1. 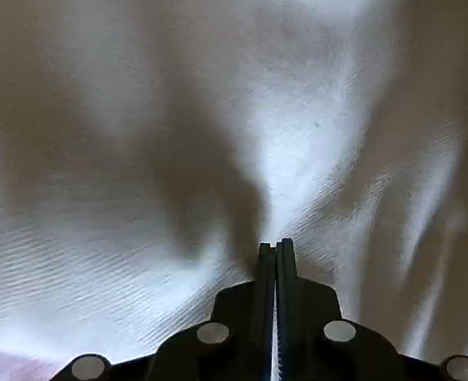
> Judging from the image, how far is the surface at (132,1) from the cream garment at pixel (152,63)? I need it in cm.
About 2.2 centimeters
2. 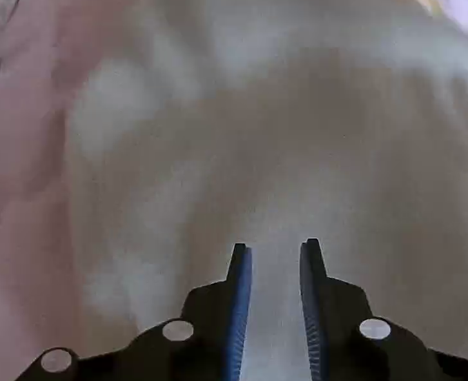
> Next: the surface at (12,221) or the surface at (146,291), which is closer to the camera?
The surface at (146,291)
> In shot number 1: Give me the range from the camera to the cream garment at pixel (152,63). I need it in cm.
About 12.3 centimeters
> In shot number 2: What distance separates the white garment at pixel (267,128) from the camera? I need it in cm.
About 20.6 centimeters
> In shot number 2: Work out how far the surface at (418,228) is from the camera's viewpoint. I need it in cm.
About 19.1 centimeters
